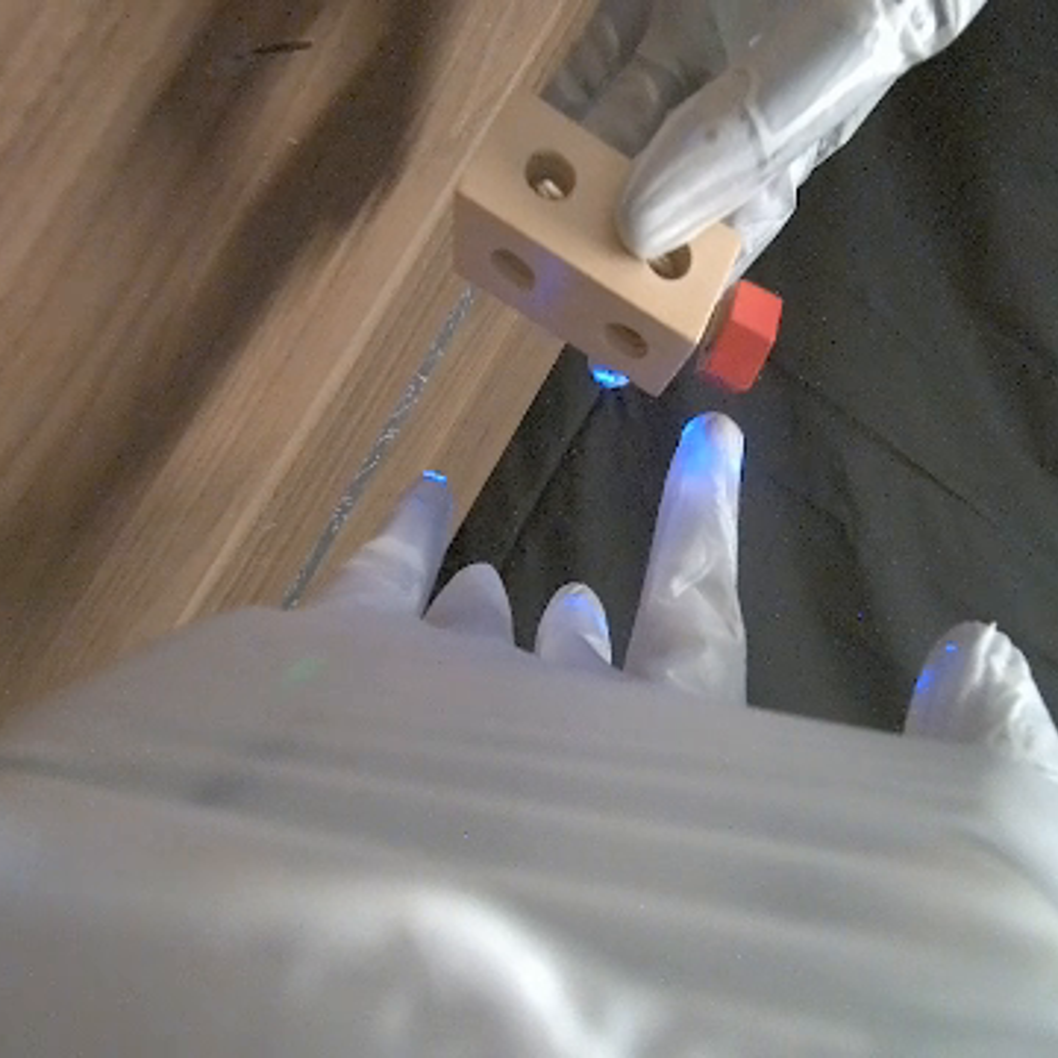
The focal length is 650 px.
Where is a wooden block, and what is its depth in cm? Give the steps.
Pixel: (583, 263)
Edges: (467, 167), (709, 318)
Apparent span = √((709 − 467)² + (318 − 167)²) = 285 px
Real span ≈ 5.9 cm
Distance = focal length × real span ÷ apparent span = 650 × 5.9 ÷ 285 = 13.5 cm
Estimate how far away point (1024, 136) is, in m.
0.688
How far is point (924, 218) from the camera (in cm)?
67.6
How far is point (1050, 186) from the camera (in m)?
0.688
